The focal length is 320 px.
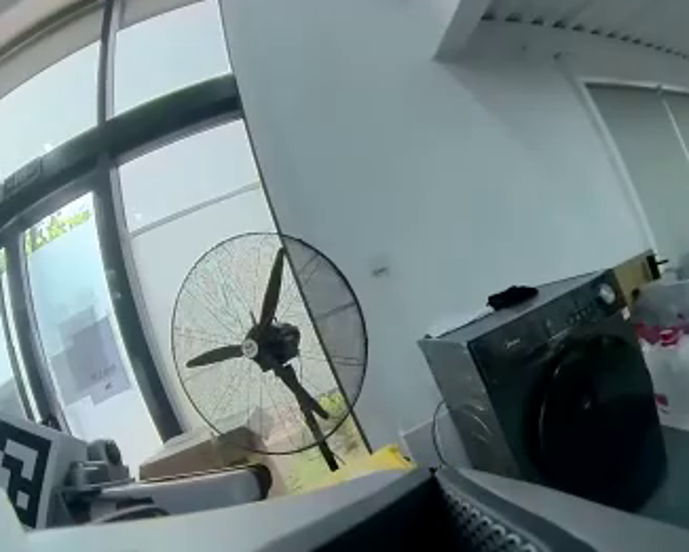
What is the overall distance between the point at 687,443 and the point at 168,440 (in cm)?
251.7

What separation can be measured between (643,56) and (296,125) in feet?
11.60

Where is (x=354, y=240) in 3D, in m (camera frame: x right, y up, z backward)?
(0.043, 0.173, -1.561)

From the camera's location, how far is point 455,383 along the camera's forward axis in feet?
3.04

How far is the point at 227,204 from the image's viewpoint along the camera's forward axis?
1.90 meters

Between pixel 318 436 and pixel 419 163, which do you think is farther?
pixel 419 163

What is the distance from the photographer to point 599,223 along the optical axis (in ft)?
5.49

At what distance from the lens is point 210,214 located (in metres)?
1.89

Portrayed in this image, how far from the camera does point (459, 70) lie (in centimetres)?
180.6

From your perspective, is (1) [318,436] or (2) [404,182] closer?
(1) [318,436]

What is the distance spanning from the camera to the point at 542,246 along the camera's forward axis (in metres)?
1.61

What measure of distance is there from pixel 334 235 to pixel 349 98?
31.65 inches

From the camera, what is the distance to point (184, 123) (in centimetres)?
190.2

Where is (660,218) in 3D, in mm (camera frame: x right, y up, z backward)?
(2715, 613, -1932)

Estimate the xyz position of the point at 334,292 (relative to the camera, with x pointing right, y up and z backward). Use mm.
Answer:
(-33, -57, -1105)

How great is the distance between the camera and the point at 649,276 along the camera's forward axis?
155.5cm

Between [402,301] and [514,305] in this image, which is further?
[402,301]

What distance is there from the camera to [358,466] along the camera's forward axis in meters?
0.98

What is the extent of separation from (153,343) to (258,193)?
1.01 meters

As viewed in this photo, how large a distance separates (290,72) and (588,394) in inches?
81.26

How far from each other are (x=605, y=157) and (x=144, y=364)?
3.24 meters
